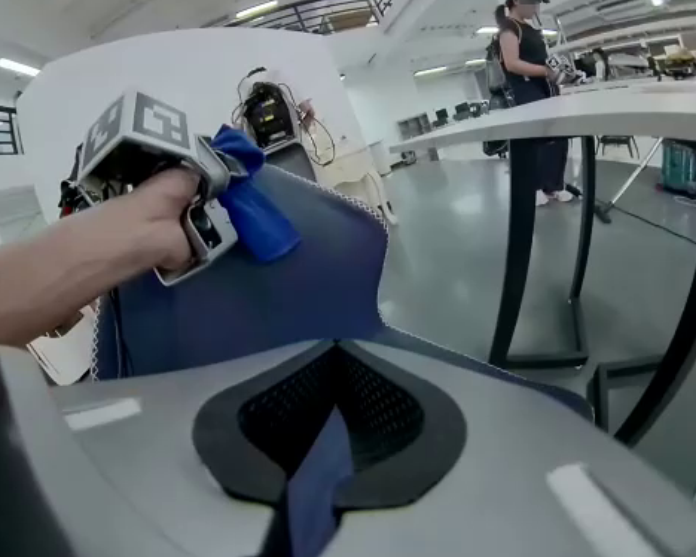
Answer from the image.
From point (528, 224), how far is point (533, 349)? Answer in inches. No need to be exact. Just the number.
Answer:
21
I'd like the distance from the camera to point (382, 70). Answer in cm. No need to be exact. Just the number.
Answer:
354
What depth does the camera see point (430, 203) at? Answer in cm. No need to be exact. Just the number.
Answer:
218
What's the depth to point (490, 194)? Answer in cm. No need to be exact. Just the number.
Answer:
184
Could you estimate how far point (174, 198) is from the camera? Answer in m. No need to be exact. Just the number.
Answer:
0.15
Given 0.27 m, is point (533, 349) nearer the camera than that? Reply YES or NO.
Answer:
NO
